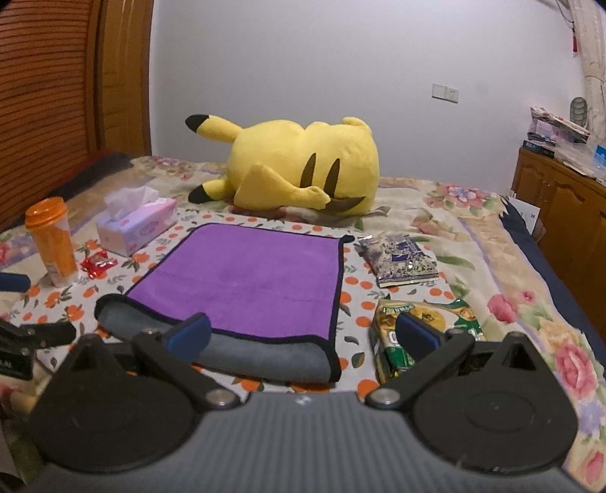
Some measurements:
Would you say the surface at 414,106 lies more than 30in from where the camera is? yes
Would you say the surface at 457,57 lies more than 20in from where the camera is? yes
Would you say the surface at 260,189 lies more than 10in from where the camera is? yes
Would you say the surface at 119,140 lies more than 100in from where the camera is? no
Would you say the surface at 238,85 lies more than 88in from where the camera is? no
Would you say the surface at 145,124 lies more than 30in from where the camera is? yes
